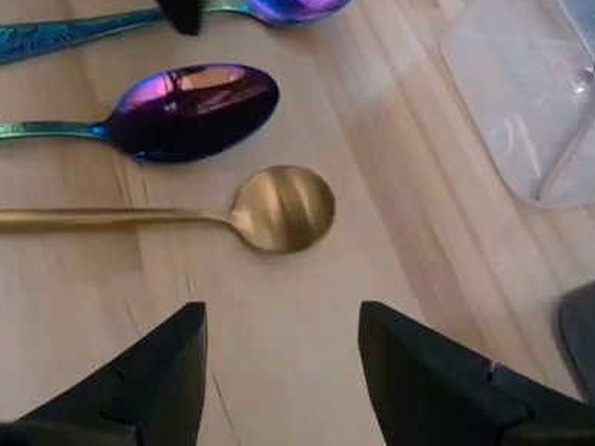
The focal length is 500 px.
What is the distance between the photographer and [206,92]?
0.609 ft

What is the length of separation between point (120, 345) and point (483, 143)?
22.3cm

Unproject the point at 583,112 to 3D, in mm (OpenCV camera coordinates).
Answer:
(126, -49, 236)

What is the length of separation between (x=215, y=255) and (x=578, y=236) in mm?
209

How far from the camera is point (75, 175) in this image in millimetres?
175

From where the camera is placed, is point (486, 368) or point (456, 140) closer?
point (486, 368)

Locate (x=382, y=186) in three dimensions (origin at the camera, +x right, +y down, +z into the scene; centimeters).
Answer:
(3.9, -1.7, 24.0)

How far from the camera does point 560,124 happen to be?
247 millimetres

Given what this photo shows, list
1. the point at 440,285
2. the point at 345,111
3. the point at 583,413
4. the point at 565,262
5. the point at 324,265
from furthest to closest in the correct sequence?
the point at 565,262, the point at 345,111, the point at 440,285, the point at 324,265, the point at 583,413

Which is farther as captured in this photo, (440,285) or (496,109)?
(496,109)

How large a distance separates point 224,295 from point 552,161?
177 mm

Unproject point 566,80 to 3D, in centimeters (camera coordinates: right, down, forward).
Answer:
(12.1, -6.5, 24.1)

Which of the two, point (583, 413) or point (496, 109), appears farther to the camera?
point (496, 109)

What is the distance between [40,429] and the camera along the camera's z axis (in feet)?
0.108

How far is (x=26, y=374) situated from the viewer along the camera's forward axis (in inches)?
5.55

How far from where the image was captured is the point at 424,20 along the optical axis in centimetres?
31.7

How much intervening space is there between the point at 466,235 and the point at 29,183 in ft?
0.639

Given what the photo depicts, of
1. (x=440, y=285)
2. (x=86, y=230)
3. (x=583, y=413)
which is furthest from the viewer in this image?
(x=440, y=285)

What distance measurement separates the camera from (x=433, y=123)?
27.6cm

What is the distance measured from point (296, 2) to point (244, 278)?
144mm

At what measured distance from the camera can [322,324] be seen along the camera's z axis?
0.636 ft

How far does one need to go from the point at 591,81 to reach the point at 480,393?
0.685ft

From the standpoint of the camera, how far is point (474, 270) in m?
0.242
